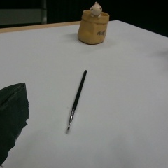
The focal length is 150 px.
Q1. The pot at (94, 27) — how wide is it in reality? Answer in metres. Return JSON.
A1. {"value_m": 0.074}

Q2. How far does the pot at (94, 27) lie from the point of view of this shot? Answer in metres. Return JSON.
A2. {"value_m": 0.404}

